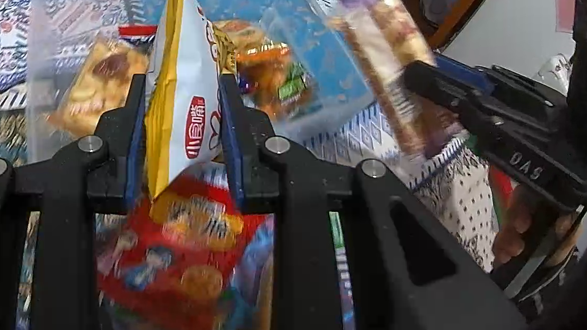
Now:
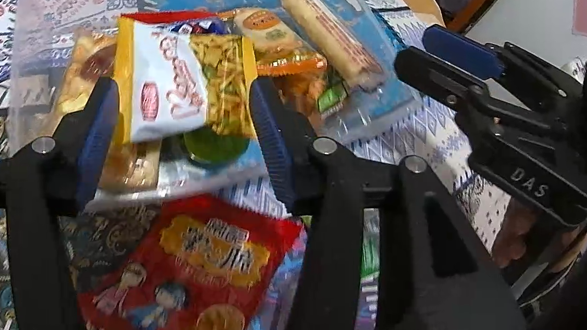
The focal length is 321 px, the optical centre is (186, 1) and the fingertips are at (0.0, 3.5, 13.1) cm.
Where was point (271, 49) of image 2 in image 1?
[242, 43]
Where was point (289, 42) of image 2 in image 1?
[257, 38]
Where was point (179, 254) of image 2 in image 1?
[166, 224]
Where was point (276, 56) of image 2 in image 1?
[247, 48]
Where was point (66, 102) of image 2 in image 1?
[76, 102]
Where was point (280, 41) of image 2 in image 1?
[250, 37]
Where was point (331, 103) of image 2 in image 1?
[290, 93]
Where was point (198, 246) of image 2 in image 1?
[181, 218]
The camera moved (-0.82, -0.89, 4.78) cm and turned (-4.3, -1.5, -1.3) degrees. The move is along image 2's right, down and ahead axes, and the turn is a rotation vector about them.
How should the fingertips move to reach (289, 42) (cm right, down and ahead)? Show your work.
Match in image 1: (257, 38)
Lens distortion: too large to triangulate
Depth by eye: about 21.3 cm
Right of the camera: about 7.1 cm
Down from the camera: about 2.9 cm
Offset = (right, down, depth) - fingertips = (7.1, 2.9, 21.3) - (0.0, 3.5, 13.1) = (7.1, -0.6, 8.2) cm
Between the fingers? no
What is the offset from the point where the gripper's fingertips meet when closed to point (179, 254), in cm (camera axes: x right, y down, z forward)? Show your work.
Match in image 1: (166, 224)
Lens distortion: too large to triangulate
Depth by eye: about 13.8 cm
Right of the camera: about -0.4 cm
Down from the camera: about 14.2 cm
Offset = (right, down, depth) - fingertips = (-0.4, 14.2, 13.8) - (0.0, 3.5, 13.1) = (-0.4, 10.7, 0.7) cm
Between the fingers? no
